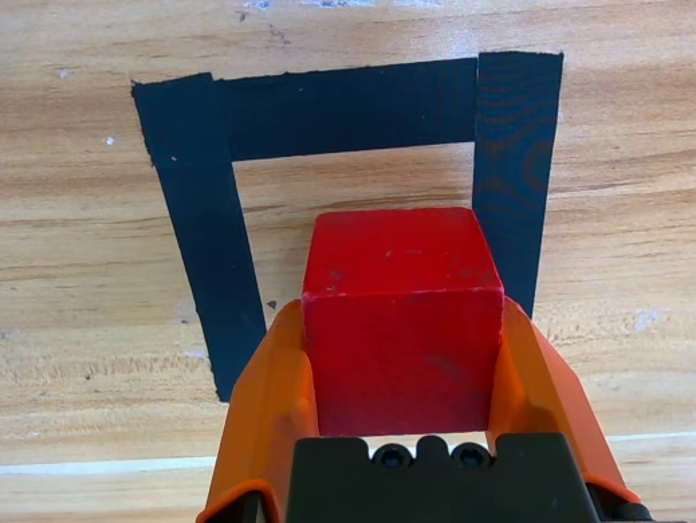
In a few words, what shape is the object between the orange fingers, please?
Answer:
A cube-like block.
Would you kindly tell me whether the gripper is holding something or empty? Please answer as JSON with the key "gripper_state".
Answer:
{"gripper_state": "holding something"}
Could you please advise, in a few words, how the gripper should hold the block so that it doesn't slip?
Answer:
Grip opposite sides firmly and evenly.
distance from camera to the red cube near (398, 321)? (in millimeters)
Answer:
105 millimeters.
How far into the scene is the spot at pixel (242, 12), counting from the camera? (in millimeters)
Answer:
121 millimeters.
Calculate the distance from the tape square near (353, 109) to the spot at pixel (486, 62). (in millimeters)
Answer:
33 millimeters.
